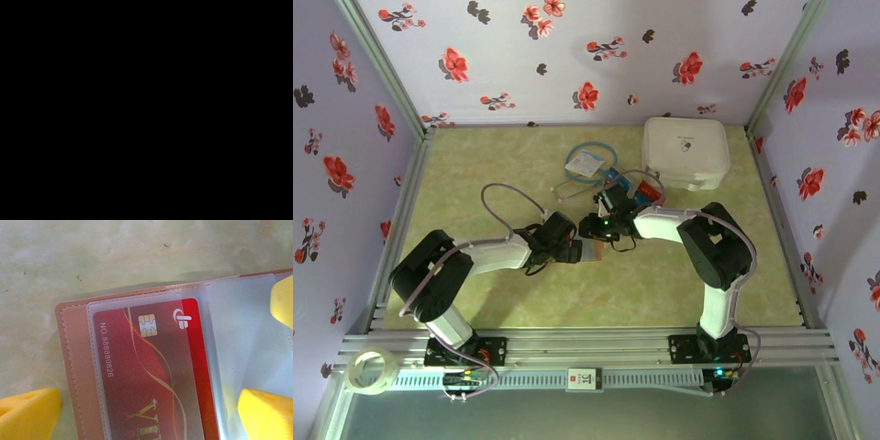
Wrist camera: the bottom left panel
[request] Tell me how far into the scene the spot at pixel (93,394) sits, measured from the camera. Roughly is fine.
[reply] 4 inches
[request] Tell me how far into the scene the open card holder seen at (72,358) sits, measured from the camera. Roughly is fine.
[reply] 4 inches
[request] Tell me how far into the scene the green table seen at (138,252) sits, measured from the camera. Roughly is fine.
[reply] 4 inches
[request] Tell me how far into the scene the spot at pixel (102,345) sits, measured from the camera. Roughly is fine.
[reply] 4 inches
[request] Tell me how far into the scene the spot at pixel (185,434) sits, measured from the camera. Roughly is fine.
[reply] 4 inches
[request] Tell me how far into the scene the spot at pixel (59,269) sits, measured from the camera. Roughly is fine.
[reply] 4 inches
